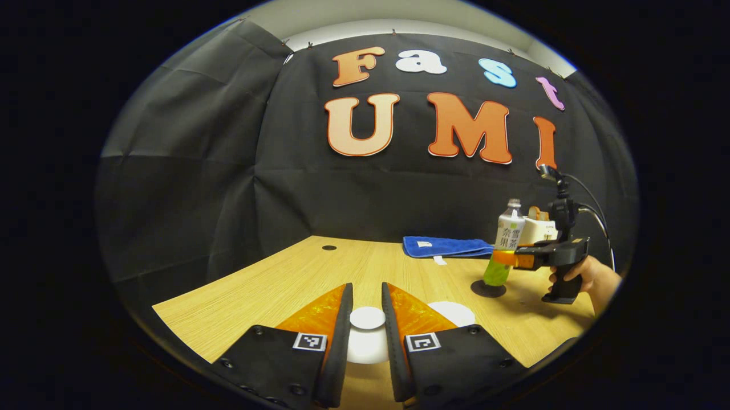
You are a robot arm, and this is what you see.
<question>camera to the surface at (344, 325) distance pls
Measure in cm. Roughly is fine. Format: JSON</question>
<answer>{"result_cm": 8}</answer>
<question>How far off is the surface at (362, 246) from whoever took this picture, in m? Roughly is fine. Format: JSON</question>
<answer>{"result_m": 0.72}</answer>
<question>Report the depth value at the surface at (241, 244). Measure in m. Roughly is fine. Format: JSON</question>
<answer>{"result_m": 0.63}</answer>
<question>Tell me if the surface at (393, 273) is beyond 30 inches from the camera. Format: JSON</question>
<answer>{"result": false}</answer>
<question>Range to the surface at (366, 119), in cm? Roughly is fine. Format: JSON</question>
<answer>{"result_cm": 68}</answer>
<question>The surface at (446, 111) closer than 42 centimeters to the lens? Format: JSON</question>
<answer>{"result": false}</answer>
